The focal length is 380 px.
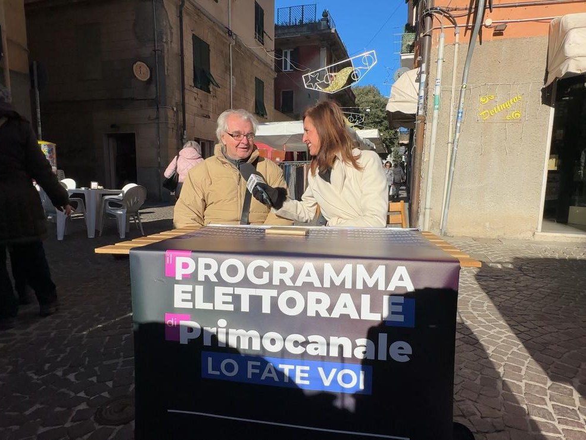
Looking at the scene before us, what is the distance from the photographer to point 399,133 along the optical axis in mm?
23567

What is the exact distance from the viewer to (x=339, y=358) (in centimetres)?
134

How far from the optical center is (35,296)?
383cm

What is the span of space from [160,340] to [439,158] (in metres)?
6.37

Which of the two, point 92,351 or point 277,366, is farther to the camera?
point 92,351

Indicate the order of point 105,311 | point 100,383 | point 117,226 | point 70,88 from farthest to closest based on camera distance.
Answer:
point 70,88
point 117,226
point 105,311
point 100,383

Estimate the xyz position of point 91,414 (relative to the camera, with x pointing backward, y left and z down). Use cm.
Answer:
(-208, 106, 102)

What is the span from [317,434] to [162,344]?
65cm

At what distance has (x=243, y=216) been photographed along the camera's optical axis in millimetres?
2465

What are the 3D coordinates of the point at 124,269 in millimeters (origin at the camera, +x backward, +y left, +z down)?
(-4807, 2050, 601)

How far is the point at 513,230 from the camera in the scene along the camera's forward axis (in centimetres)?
661

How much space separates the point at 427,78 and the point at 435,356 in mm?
6624

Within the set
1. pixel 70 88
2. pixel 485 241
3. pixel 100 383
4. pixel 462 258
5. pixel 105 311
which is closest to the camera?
pixel 462 258

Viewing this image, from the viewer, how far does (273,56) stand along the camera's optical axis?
22797mm

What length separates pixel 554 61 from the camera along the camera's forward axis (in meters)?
5.57

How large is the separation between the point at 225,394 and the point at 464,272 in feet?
13.5

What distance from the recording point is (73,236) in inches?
262

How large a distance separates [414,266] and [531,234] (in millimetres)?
6507

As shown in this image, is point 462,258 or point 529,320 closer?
point 462,258

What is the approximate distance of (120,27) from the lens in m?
13.0

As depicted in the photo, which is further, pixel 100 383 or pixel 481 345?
pixel 481 345

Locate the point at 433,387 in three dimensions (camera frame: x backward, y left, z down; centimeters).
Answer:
(-129, -48, 57)

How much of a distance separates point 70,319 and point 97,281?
1.10 meters
